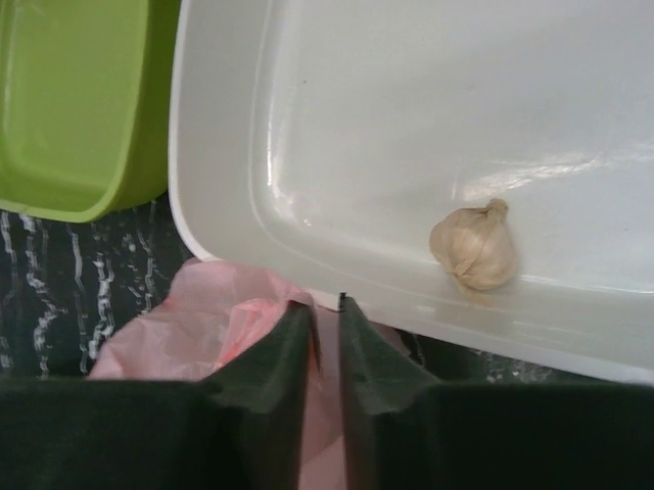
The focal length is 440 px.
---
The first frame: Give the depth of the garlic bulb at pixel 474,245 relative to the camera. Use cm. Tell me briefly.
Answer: About 23.8 centimetres.
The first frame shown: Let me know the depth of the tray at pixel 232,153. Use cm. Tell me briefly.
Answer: Somewhere near 33.5 centimetres.
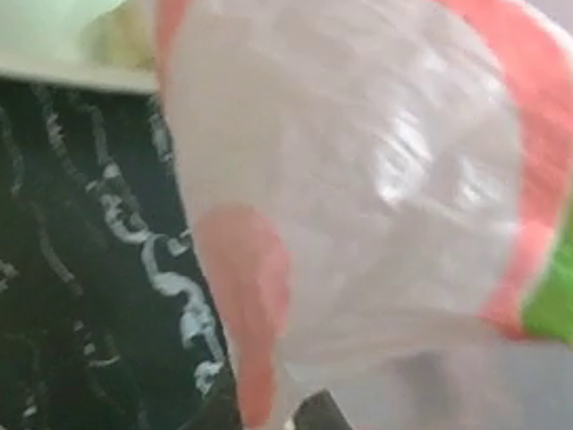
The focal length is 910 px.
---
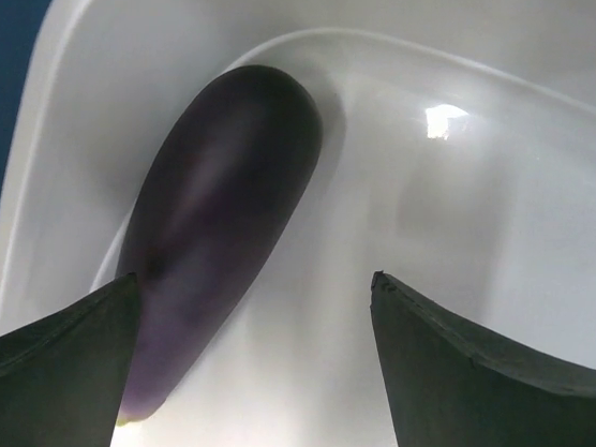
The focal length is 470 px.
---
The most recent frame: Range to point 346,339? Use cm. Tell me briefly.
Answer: 18.6 centimetres from the camera.
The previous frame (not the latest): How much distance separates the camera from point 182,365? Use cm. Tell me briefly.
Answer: Around 50.5 centimetres.
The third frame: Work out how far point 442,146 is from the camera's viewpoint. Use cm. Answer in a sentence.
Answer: It's about 15.4 centimetres away.
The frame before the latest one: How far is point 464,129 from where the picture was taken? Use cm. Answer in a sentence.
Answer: That's 11.1 centimetres.
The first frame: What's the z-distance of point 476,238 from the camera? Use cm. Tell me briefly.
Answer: 23.8 centimetres from the camera.
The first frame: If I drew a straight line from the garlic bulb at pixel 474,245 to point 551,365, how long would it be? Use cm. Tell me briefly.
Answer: Just about 7.3 centimetres.
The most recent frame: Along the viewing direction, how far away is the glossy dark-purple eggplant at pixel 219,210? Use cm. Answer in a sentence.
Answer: It's about 14.6 centimetres away.
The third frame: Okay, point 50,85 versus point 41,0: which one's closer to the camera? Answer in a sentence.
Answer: Point 50,85 is nearer the lens.
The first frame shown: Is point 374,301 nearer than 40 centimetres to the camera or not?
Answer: yes
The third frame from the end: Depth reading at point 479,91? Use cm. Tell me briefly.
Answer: 27.6 centimetres.
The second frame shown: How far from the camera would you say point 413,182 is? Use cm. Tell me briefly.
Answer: Roughly 11.0 centimetres.
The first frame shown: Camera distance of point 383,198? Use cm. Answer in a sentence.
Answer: That's 30.9 centimetres.
